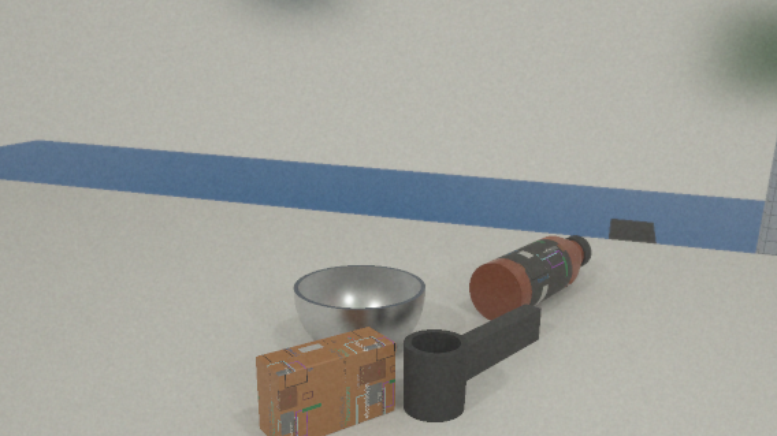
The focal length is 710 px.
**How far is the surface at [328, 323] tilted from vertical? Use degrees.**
8

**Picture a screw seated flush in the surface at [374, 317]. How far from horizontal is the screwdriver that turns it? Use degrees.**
3

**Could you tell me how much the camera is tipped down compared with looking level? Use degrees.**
15

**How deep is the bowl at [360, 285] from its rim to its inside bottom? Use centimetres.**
3.7

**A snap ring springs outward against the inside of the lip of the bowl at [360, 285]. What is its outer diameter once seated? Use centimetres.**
8.2

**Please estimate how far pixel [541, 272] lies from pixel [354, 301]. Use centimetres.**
14.6

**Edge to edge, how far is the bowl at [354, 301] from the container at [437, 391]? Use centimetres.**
3.3

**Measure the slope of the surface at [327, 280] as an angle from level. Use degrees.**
85

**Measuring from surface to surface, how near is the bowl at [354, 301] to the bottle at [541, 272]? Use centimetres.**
5.9

